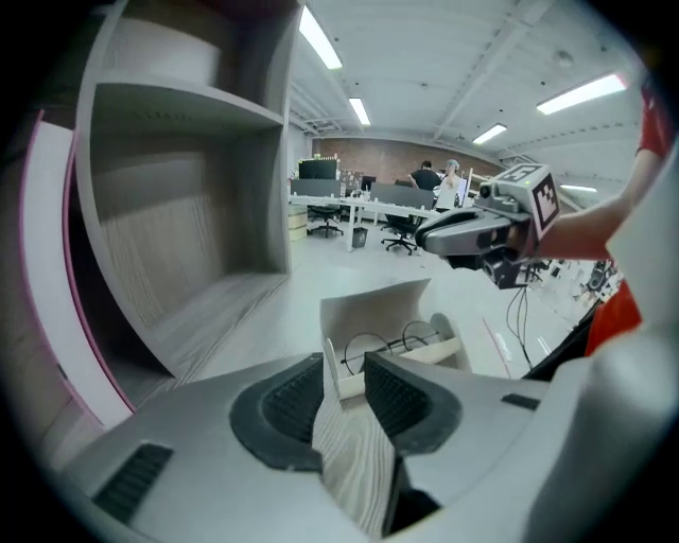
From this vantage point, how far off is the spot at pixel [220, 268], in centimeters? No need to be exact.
Close to 29cm.
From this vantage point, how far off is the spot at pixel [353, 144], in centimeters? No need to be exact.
Close to 350cm.
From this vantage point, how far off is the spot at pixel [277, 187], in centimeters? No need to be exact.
Close to 25cm.
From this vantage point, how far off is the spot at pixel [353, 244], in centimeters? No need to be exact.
Close to 260cm.
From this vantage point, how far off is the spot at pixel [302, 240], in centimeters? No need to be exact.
Close to 283cm.
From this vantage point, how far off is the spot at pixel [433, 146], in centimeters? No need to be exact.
Close to 302cm.
